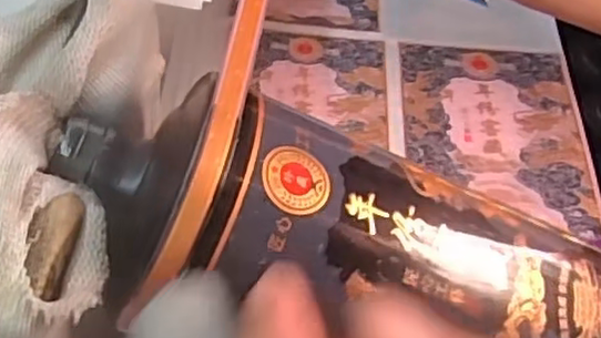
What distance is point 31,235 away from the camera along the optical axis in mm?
181

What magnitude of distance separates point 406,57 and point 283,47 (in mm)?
74

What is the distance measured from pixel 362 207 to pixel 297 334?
6.0cm

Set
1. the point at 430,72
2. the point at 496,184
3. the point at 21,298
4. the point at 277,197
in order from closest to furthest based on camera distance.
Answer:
the point at 21,298, the point at 277,197, the point at 496,184, the point at 430,72

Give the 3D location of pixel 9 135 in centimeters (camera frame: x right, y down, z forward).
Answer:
(-7.9, -0.9, 19.0)

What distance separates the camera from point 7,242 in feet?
0.58

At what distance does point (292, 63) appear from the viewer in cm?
42.8

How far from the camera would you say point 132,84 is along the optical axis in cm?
22.2

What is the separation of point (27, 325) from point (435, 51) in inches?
13.03

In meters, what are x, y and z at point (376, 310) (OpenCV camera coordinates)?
(0.016, 0.030, 0.165)

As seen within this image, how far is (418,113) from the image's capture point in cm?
41.6

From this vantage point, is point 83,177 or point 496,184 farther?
point 496,184

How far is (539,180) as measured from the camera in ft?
1.30

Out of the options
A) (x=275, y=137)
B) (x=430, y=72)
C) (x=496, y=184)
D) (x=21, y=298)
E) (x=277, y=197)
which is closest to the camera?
(x=21, y=298)

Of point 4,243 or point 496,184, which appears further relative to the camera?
point 496,184

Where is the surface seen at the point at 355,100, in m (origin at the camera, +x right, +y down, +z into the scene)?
(0.030, -0.040, 0.416)

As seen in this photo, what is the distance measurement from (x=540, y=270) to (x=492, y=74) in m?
0.24

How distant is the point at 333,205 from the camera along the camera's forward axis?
0.20 meters

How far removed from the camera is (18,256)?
0.580 ft

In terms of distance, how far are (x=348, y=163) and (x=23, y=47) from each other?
0.11 metres

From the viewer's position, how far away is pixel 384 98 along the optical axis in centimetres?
42.0

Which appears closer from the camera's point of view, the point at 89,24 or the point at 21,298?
the point at 21,298

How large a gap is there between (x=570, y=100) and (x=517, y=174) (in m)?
0.07
